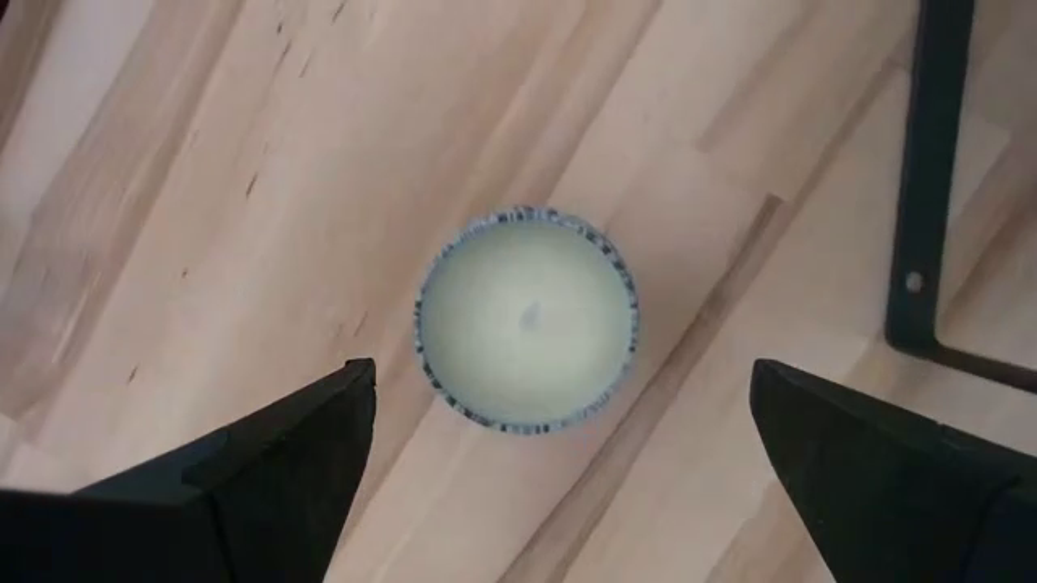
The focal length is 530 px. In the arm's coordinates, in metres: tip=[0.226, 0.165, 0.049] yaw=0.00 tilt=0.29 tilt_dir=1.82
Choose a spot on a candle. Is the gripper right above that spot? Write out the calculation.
Candle: at (527, 300)
Going straight down, the gripper lands at: (569, 361)
Error right in the picture ~ -0.011 m
Error up in the picture ~ 0.016 m
Picture right, in the arm's axes = (cos(yaw), sin(yaw)) = (cos(0.00), sin(0.00)) = (1.000, 0.000)
Picture up, in the arm's axes = (-sin(yaw), cos(yaw)) = (0.000, 1.000)
Move = error right * picture right + error up * picture up = -0.011 * (1.000, 0.000) + 0.016 * (0.000, 1.000) = (-0.011, 0.016) m
New position = tip + move = (0.226, 0.165) + (-0.011, 0.016) = (0.215, 0.181) m
Length of the move = sqrt((-0.011)**2 + 0.016**2) = 0.019 m
Lined up (within 0.02 m)? 0.019 < 0.02, so yes
